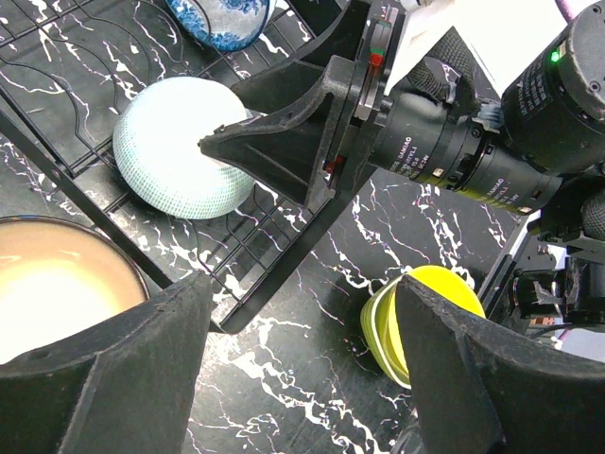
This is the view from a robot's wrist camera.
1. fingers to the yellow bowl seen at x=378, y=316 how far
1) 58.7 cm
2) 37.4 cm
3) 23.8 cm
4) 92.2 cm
3) 23.8 cm
